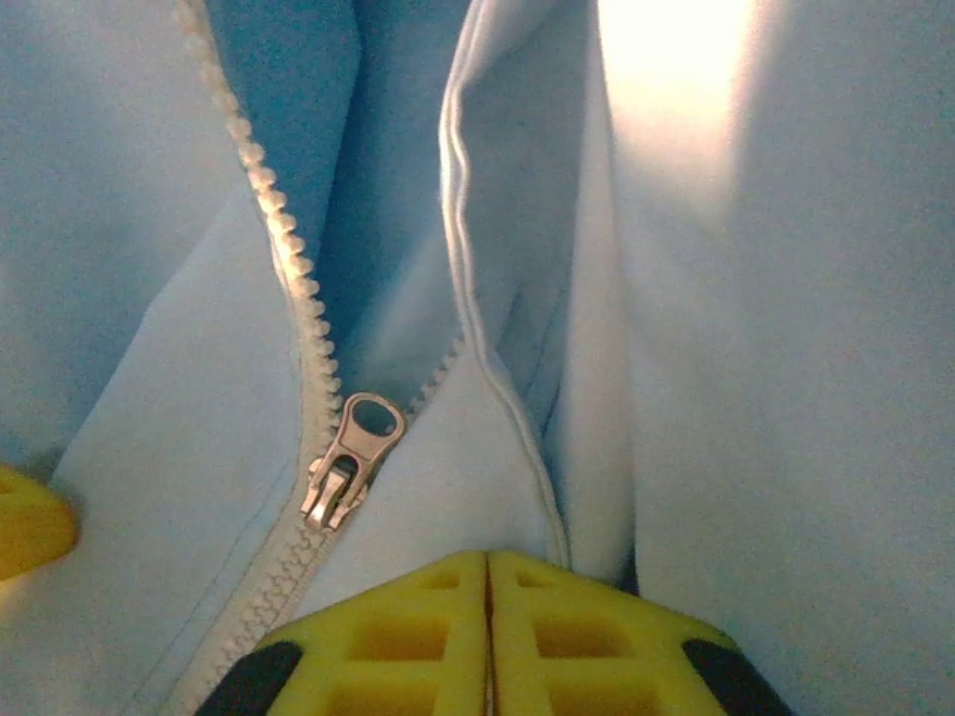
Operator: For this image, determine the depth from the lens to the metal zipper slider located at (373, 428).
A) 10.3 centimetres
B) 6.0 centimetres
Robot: A)
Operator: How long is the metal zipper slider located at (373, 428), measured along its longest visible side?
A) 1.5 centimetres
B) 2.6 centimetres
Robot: B)
